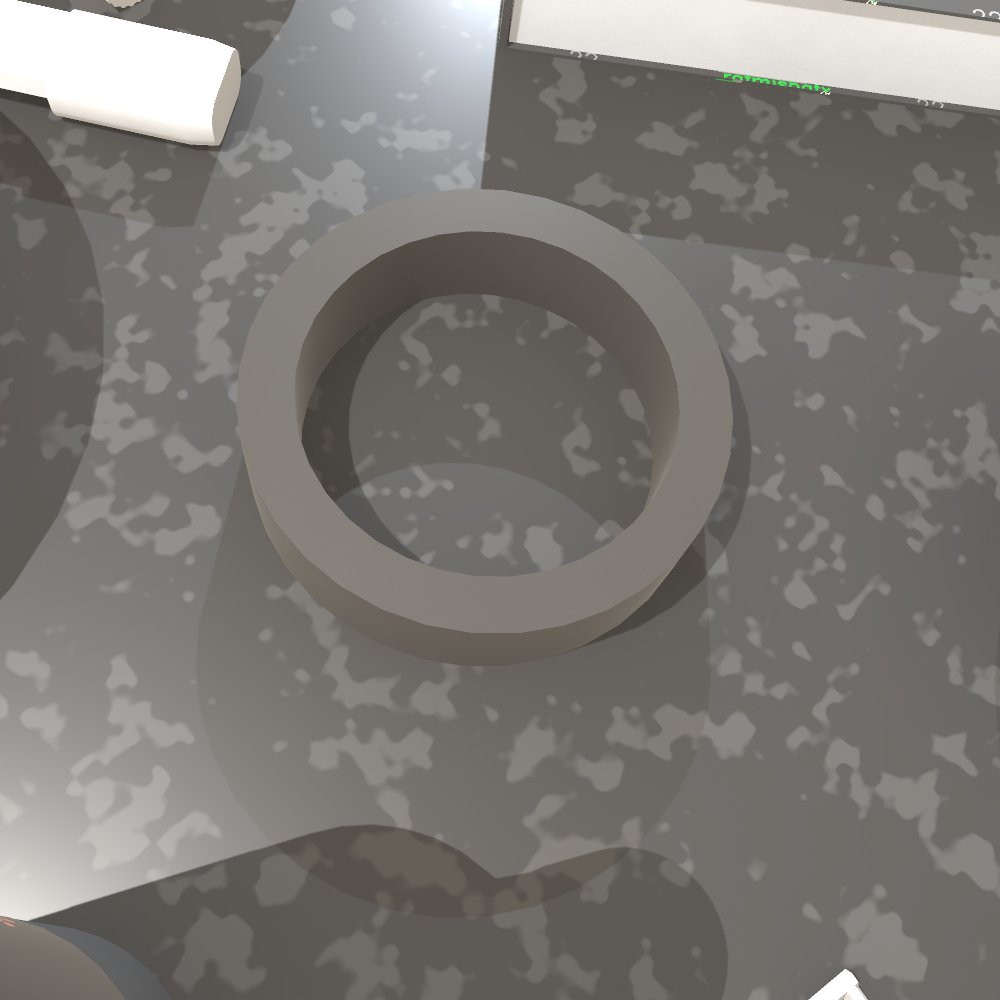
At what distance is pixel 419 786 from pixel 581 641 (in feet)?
0.139

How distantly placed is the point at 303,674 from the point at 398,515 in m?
0.038

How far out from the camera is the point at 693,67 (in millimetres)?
295

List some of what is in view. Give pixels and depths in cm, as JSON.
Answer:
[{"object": "plug", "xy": [120, 72], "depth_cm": 25.9}]

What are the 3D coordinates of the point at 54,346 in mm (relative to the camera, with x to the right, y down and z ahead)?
(-96, -33, 248)

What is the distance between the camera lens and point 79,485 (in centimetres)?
23.7

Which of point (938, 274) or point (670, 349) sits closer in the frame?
point (670, 349)

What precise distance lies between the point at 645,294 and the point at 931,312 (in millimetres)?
80

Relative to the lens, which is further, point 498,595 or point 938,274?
point 938,274

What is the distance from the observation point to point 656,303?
0.239 metres

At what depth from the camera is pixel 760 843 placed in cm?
22.3

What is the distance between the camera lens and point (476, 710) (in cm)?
22.7

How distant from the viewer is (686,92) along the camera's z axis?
11.53 inches

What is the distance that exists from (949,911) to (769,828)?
3.7 centimetres

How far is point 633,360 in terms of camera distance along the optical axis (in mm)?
253

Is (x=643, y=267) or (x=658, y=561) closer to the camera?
(x=658, y=561)

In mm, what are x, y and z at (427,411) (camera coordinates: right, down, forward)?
(-16, -19, 251)

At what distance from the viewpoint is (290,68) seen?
0.928ft
